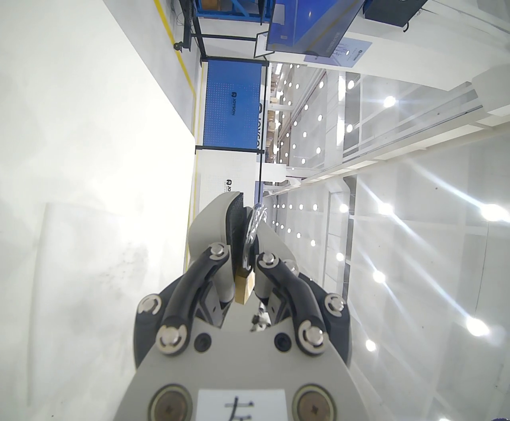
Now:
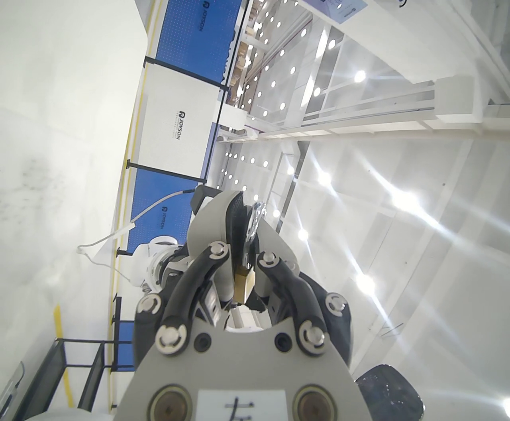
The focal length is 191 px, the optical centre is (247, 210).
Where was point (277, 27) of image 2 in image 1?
[296, 88]
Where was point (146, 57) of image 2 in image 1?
[196, 146]
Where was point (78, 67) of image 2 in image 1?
[153, 175]
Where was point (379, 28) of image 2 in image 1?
[391, 56]
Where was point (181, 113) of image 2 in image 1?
[228, 181]
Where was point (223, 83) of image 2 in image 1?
[259, 147]
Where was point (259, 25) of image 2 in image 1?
[280, 93]
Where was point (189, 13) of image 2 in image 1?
[223, 104]
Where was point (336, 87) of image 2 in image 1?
[368, 119]
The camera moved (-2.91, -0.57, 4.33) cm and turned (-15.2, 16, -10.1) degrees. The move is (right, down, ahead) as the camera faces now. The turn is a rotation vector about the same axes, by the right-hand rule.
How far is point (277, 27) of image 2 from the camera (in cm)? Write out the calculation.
Match in image 1: (296, 88)
Lens distortion: too large to triangulate
Depth: about 648.1 cm
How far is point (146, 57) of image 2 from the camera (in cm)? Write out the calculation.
Match in image 1: (196, 146)
Lens distortion: too large to triangulate
Depth: about 256.9 cm
